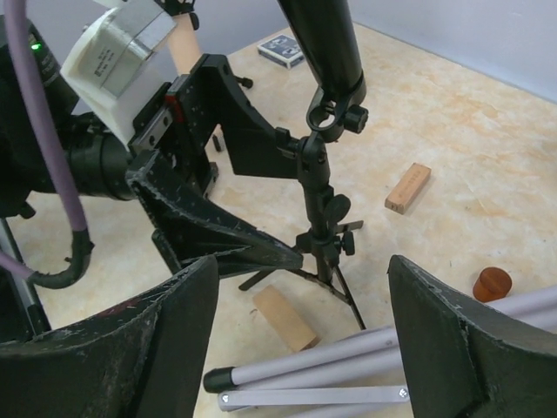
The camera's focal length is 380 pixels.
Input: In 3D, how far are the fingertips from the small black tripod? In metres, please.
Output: 0.163
